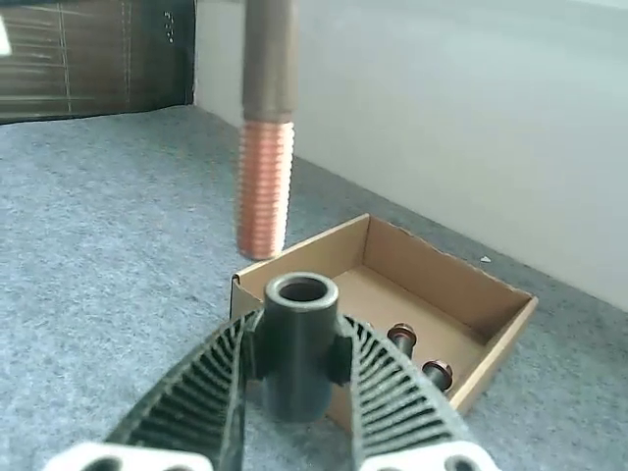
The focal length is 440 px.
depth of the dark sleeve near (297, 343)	108 mm.
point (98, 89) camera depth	642 mm.
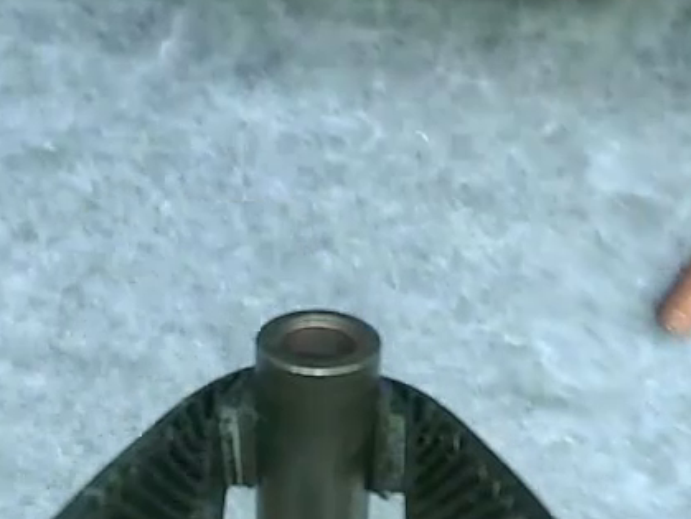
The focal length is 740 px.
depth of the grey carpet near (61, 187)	166 mm.
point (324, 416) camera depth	107 mm.
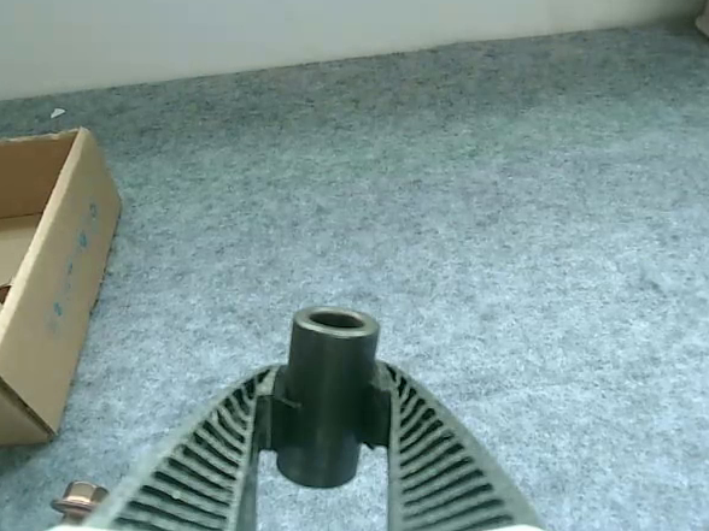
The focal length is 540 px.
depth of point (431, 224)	296 mm.
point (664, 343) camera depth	235 mm.
